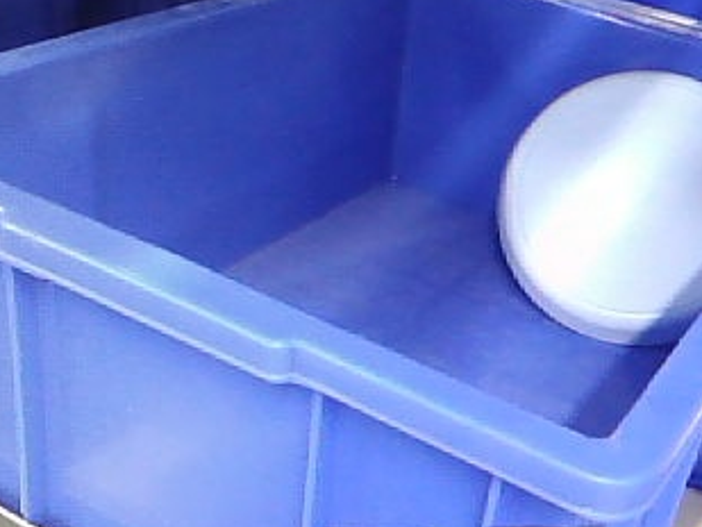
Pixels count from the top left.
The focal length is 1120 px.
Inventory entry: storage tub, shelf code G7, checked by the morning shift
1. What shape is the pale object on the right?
It is round and disc-like, with a shallow edge.
2. Between the large blue crate at 294,339 and the spot at pixel 53,505, what's closest to the camera?
The large blue crate at 294,339
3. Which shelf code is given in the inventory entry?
G7
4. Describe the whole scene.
A blue plastic bin with a thick rim fills most of the view. A smooth, whitish round object leans inside it on the right, and the rest of the bin looks empty.
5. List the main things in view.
A plastic bin and a pale lid-like object
